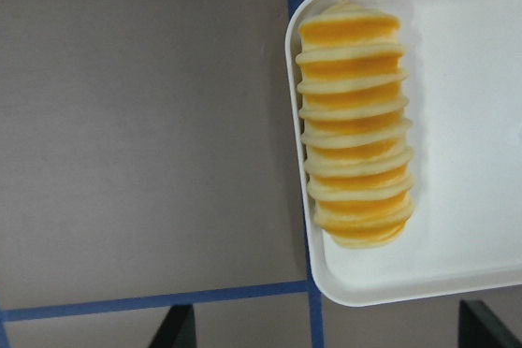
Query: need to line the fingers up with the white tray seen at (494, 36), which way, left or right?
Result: right
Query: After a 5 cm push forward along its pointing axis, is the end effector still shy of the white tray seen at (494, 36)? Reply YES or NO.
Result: YES
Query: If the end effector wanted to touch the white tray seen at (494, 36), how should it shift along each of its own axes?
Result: 11.7 cm right; 12.0 cm up; 13.2 cm forward
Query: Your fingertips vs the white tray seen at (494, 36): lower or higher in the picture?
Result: lower
